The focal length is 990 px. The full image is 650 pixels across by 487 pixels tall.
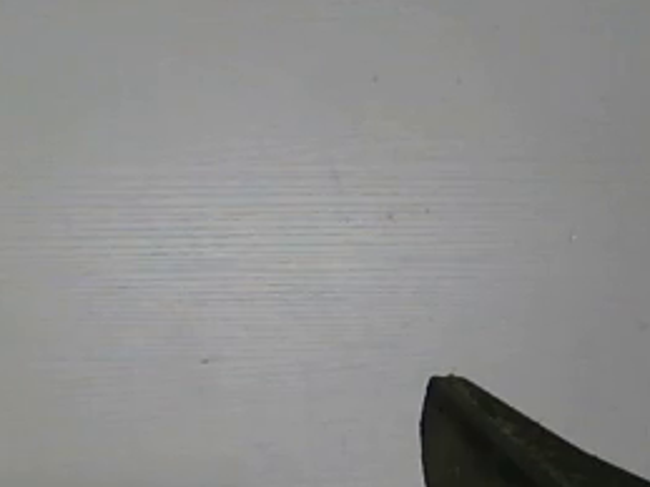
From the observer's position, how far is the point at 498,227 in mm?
506

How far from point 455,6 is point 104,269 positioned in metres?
0.230

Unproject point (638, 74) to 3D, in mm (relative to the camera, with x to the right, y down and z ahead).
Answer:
(159, -87, 540)

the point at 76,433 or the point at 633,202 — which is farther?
the point at 633,202

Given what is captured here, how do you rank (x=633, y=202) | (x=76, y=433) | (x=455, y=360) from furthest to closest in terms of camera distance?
(x=633, y=202) → (x=455, y=360) → (x=76, y=433)

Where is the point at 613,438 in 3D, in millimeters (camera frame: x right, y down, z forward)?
(135, 93, 487)

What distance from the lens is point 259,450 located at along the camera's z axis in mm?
458

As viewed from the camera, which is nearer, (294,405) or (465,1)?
(294,405)

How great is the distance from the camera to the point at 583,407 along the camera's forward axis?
488 millimetres

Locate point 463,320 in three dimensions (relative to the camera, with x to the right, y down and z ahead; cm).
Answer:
(6.5, 3.7, 49.0)

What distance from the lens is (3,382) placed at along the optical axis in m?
0.448

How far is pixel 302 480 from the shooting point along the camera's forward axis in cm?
45.8

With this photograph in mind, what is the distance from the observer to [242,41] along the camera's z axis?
1.678ft

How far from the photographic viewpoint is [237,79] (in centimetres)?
50.6

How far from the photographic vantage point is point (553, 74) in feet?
1.747

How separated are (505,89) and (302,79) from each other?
10.4cm

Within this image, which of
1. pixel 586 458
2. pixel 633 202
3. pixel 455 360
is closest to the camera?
pixel 586 458

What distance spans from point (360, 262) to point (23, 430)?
18.1 centimetres

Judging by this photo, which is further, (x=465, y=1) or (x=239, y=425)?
(x=465, y=1)

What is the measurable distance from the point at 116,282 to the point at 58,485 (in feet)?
0.328

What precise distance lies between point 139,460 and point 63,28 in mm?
223

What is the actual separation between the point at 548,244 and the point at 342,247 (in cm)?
10.2

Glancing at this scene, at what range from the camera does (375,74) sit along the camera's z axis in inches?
20.38
